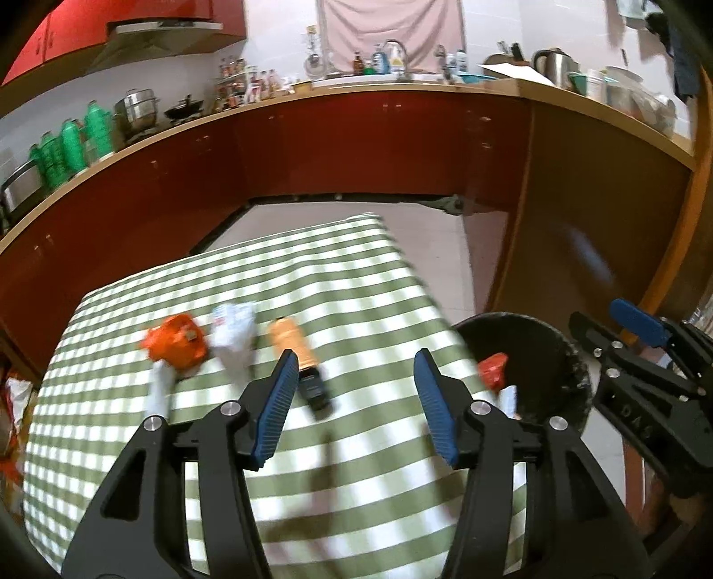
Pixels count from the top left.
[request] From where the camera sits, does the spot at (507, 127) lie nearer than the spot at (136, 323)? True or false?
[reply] False.
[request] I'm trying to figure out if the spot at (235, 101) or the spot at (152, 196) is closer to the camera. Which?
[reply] The spot at (152, 196).
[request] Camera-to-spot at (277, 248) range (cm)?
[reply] 31.1 cm.
